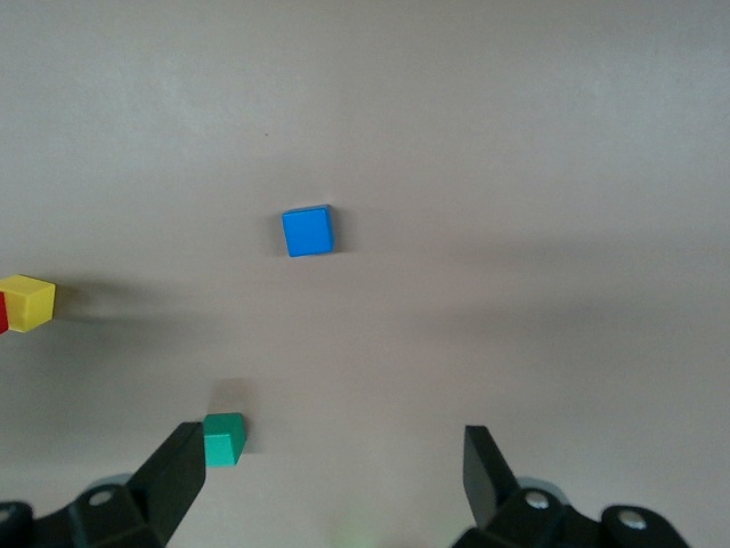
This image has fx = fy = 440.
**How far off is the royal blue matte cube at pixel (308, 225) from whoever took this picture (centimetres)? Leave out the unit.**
49

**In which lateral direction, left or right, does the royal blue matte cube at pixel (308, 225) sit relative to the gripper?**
left

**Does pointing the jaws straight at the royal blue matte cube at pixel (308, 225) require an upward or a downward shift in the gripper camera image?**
up

